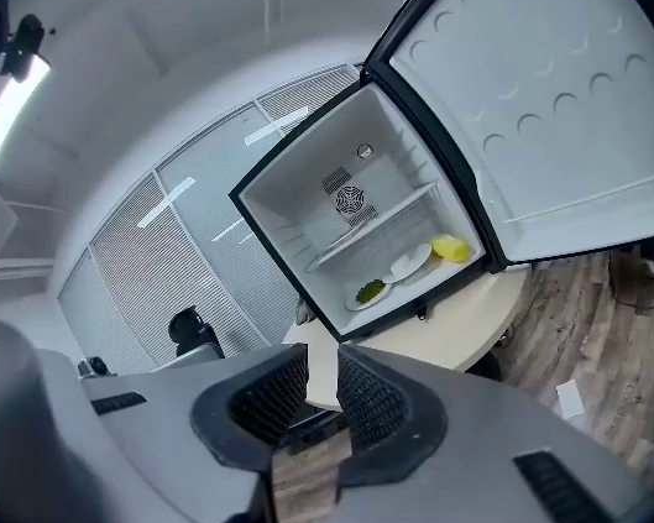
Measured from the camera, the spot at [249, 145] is 135.8cm away.
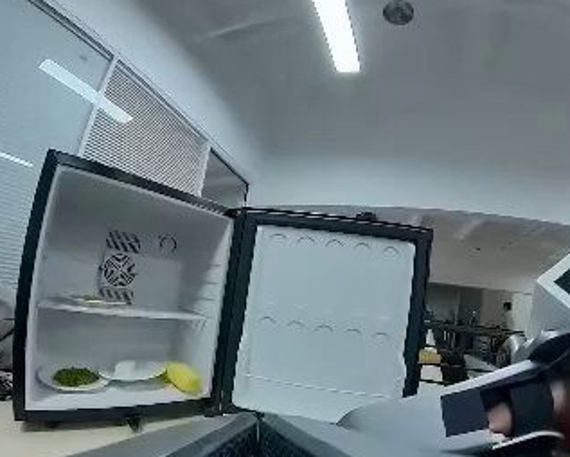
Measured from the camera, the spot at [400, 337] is 50.3cm away.
